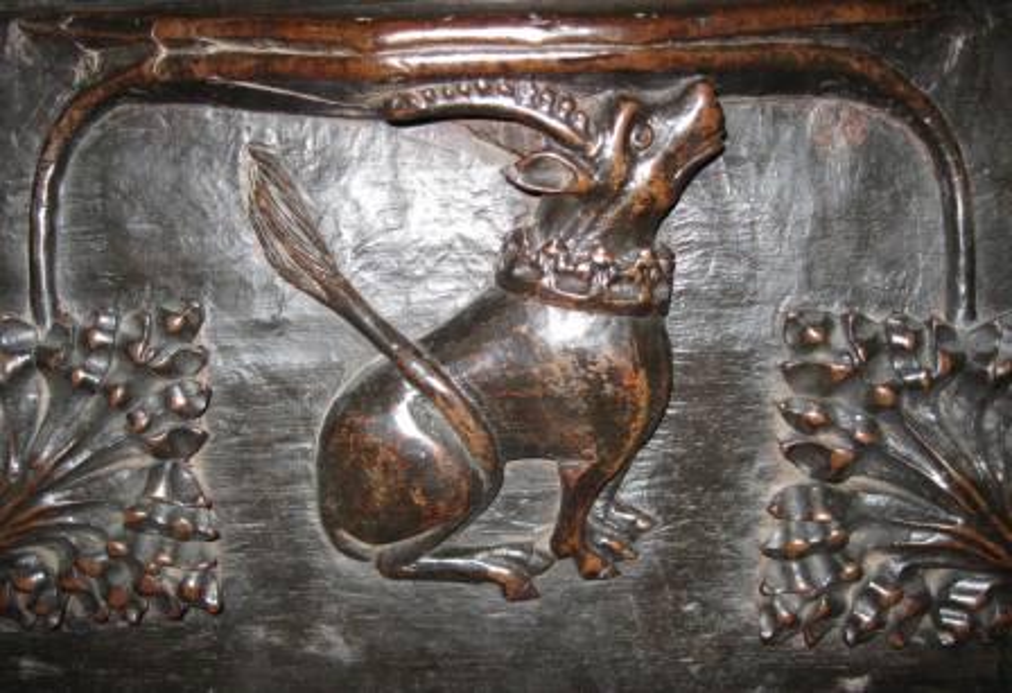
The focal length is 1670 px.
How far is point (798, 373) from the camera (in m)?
0.63
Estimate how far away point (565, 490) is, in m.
0.64
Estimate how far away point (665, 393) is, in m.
0.63
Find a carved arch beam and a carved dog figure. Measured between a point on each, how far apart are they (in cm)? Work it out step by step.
Carved arch beam: at (493, 50), depth ≈ 59.6 cm
Carved dog figure: at (511, 337), depth ≈ 61.8 cm
Gap across the image ≈ 10.2 cm
Depth gap = 61.8 - 59.6 = 2.2 cm
Distance = √(gap across the image² + depth gap²) = √(10.2² + 2.2²) = 10.4 cm
